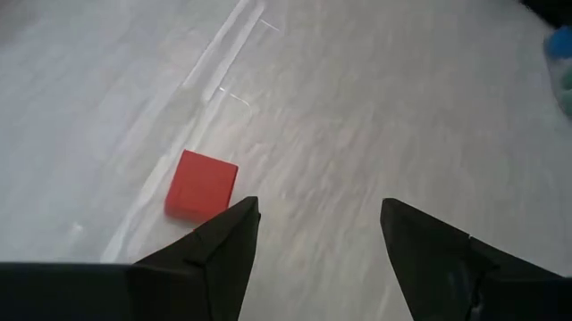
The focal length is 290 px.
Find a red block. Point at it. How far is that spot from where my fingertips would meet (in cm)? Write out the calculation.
Where the fingertips would meet: pixel (315, 214), depth ≈ 11.0 cm
Red block: pixel (203, 184), depth ≈ 14.3 cm
Forward = object depth − fingertip depth = 14.3 − 11.0 = 3.3 cm
Right of the fingertips ≈ -5.2 cm
Down from the fingertips ≈ -0.9 cm
Distance = √(forward² + right² + down²) = √(3.3² + (-5.2)² + (-0.9)²) = 6.2 cm
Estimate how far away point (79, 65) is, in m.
0.165
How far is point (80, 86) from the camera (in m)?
0.162
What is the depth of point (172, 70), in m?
0.187
